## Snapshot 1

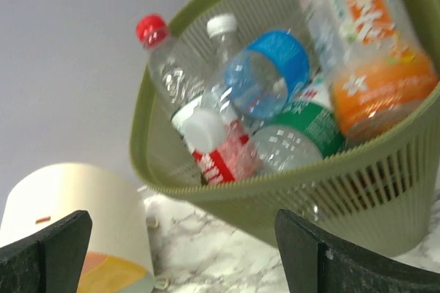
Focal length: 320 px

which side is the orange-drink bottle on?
right
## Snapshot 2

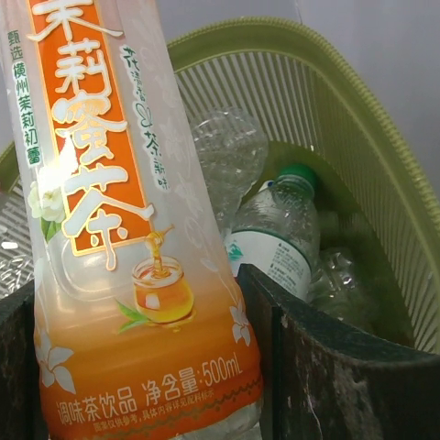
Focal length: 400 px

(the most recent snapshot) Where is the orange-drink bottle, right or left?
left
